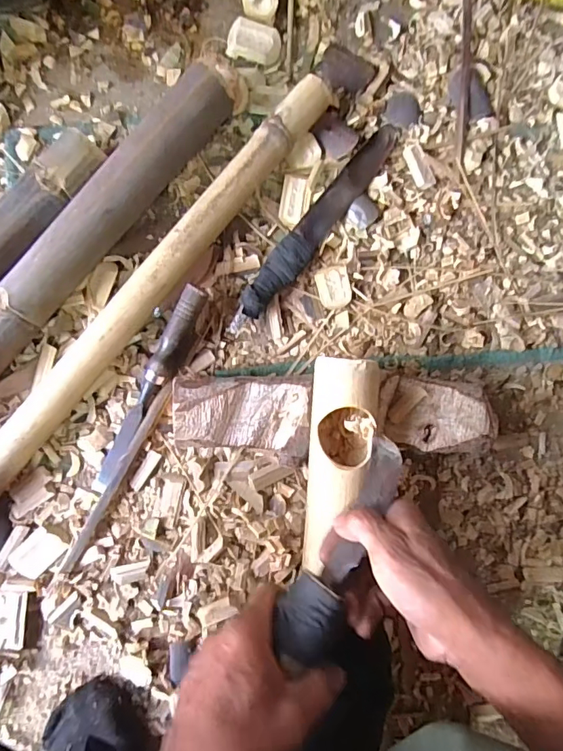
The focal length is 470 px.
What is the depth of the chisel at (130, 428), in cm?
49.4
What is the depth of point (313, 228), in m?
0.49
